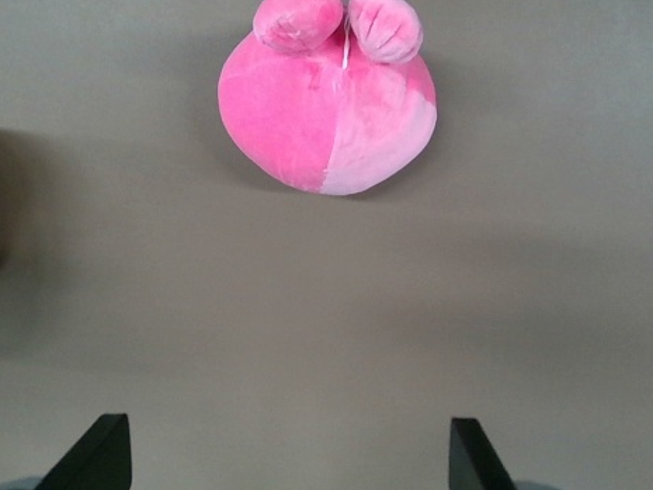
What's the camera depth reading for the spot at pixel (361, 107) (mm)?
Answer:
394 mm
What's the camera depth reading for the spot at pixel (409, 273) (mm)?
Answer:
577 mm
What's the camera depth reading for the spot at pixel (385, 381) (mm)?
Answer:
611 mm
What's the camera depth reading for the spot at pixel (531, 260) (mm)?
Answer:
572 mm
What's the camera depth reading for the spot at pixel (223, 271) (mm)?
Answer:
579 mm
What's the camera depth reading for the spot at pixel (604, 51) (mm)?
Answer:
515 mm
